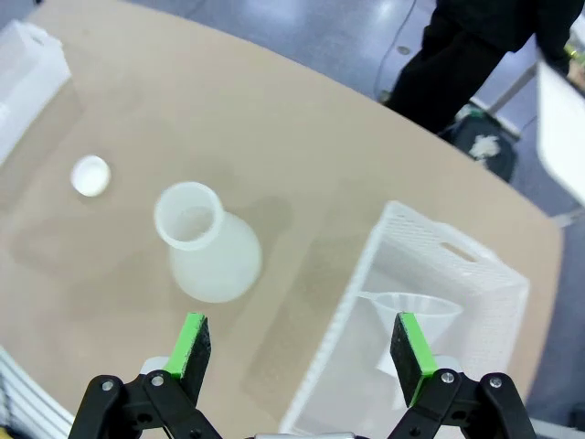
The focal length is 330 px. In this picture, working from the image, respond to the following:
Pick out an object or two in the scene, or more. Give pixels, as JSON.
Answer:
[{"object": "clear funnel", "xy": [433, 318]}]

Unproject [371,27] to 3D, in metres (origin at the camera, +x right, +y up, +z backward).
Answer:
(0.461, 1.176, -1.694)

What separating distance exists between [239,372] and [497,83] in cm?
223.3

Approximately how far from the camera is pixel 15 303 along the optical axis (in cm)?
32.7

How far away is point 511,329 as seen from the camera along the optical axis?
0.32 meters

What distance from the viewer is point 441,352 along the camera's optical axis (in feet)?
1.22

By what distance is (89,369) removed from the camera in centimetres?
32.2

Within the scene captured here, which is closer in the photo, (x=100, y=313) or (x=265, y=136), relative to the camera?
(x=100, y=313)

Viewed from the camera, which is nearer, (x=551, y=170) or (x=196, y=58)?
(x=196, y=58)

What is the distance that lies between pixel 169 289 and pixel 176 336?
5.5cm

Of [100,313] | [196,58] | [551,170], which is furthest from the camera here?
[551,170]

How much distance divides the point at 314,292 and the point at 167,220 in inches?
8.32

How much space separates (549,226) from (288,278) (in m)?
0.45

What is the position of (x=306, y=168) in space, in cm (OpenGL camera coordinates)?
(1.6, 7.2, -41.9)

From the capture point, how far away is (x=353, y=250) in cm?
39.7

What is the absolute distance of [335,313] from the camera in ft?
1.22

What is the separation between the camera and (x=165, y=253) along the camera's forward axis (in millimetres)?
371

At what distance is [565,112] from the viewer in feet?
1.83
